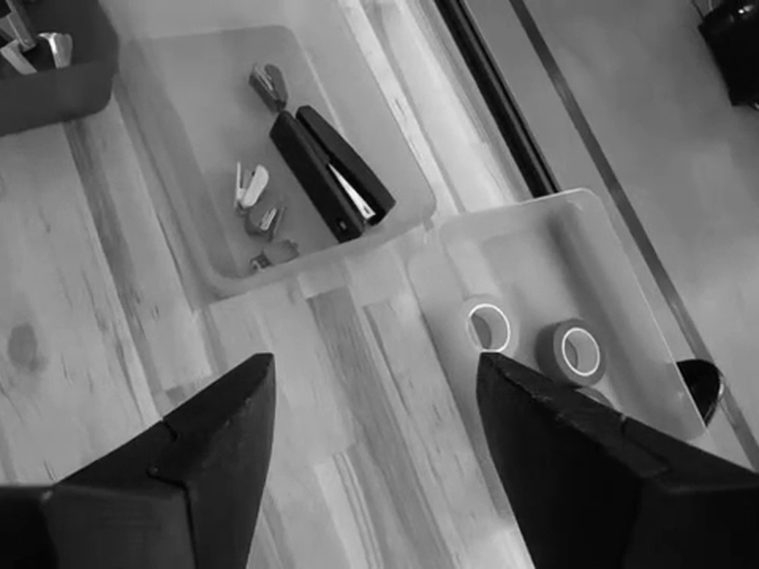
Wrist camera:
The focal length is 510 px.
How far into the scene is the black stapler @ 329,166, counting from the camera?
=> 427 mm
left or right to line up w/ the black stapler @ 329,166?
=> left
